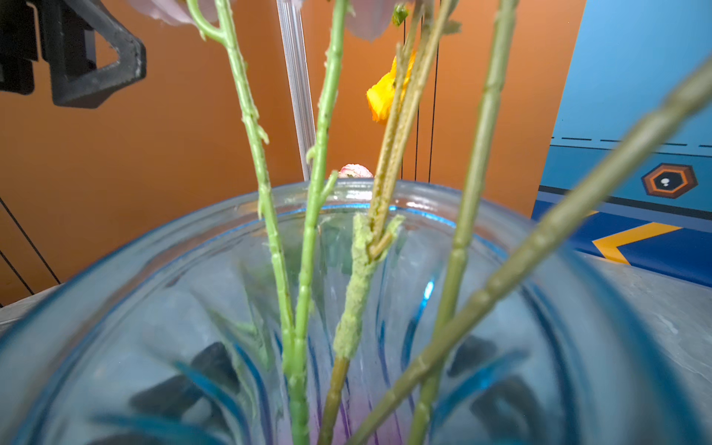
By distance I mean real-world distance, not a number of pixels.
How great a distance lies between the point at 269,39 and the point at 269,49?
0.071 feet

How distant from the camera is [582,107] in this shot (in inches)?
14.45

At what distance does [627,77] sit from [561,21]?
0.365ft

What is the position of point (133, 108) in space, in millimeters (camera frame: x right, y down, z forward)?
(-430, -201, 501)

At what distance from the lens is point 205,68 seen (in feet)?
1.89

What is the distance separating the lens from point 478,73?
438 millimetres

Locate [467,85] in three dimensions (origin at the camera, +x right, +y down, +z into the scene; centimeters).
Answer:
(22.1, -22.2, 45.7)

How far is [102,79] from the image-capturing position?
131 mm

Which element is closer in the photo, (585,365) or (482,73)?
(585,365)

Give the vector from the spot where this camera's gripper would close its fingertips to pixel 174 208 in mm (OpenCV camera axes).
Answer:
(-409, -64, 499)

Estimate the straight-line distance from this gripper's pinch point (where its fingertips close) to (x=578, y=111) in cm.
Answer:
48.3

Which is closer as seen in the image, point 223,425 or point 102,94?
point 223,425

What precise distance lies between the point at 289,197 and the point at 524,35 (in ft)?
1.59

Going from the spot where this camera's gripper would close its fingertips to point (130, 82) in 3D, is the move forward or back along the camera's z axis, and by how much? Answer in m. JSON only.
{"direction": "forward", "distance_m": 0.035}

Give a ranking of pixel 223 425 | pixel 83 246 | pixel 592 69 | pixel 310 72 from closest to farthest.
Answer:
pixel 223 425 → pixel 592 69 → pixel 83 246 → pixel 310 72

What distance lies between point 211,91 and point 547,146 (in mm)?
697

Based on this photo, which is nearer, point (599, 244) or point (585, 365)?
point (585, 365)

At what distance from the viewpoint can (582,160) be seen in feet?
1.27

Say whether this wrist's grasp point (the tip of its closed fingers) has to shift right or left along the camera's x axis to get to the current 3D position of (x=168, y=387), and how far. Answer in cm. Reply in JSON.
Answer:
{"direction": "left", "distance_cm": 4.2}

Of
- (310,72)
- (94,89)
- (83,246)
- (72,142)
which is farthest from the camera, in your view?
(310,72)

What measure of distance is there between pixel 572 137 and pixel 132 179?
81.4 cm

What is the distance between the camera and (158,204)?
0.57m

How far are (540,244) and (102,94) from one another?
0.680 feet

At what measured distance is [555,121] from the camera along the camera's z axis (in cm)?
39.2

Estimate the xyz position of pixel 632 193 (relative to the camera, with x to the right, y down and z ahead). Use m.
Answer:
(0.414, -0.029, 0.361)

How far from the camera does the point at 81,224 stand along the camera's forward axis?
488mm

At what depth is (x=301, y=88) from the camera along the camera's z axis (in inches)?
29.19
